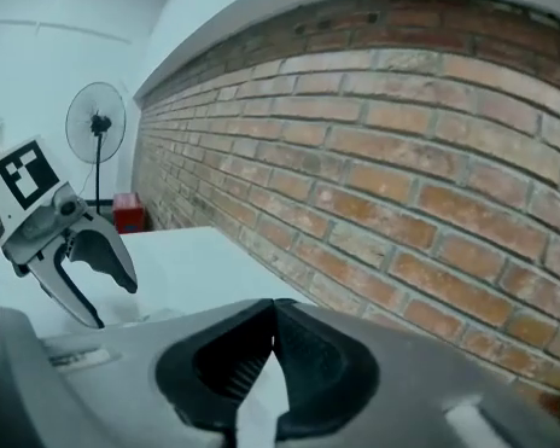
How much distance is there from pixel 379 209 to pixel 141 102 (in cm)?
260.2

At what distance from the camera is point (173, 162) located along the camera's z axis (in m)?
0.86

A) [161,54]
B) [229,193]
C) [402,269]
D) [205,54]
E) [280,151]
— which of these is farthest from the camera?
[161,54]

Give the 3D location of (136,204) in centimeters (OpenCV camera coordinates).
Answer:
(-100.0, -11.8, 107.2)

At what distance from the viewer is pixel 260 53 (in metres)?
0.42

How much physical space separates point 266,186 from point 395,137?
306 millimetres

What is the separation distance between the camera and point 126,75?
1277 mm

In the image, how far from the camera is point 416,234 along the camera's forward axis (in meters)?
0.26

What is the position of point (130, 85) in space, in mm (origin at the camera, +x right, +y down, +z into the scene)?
(-1717, -1555, 1372)

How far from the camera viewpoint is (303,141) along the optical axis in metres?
0.37

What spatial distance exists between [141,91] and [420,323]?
7.783 ft

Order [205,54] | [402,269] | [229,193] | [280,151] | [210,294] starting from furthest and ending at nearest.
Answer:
[205,54] → [229,193] → [280,151] → [210,294] → [402,269]

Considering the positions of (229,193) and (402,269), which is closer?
(402,269)

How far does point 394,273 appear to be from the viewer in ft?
0.94

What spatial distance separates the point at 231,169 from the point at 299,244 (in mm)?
320

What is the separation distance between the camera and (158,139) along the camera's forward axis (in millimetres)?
1053

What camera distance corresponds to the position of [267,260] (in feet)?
1.54

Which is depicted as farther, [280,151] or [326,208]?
[280,151]

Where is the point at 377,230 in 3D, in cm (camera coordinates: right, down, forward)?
(17.0, 1.3, 30.0)

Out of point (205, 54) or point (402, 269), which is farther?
point (205, 54)

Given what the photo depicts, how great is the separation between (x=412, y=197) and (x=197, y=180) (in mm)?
708

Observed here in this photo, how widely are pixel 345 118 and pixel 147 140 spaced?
5.537 ft

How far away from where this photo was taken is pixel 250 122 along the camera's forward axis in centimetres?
47.0
